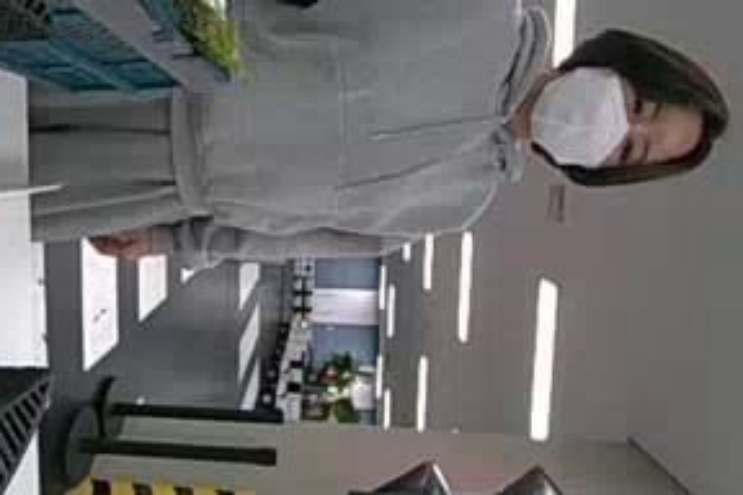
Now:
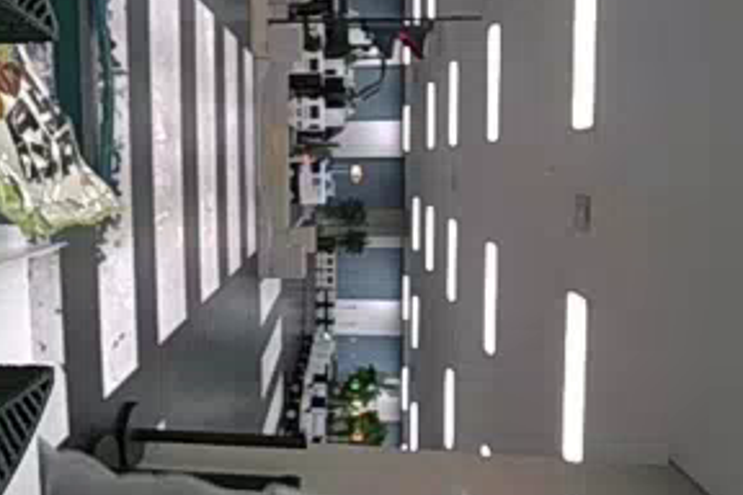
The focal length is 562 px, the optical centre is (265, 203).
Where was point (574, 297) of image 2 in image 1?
[546, 285]
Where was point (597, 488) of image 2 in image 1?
[562, 463]
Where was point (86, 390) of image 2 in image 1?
[66, 362]
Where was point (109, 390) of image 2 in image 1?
[89, 363]
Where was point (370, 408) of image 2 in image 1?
[344, 395]
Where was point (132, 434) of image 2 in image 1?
[111, 409]
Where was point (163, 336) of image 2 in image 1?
[143, 314]
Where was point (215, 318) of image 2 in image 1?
[194, 299]
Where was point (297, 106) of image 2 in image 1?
hidden
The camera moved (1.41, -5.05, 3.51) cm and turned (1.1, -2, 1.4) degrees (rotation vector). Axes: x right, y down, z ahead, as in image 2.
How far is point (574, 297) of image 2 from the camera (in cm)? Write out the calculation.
Match in image 1: (546, 285)
Lens distortion: small
Corrected for the turn = (546, 285) rotated by (-1.1, 2, -1.4) degrees = (574, 290)
Disparity in y = 290 − 297 = -7 px, too small to triangulate
Depth ≈ 392.8 cm
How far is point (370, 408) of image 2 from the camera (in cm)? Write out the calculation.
Match in image 1: (344, 395)
Lens distortion: small
Corrected for the turn = (344, 395) rotated by (-1.1, 2, -1.4) degrees = (370, 406)
Disparity in y = 406 − 408 = -2 px, too small to triangulate
Depth ≈ 1042.6 cm
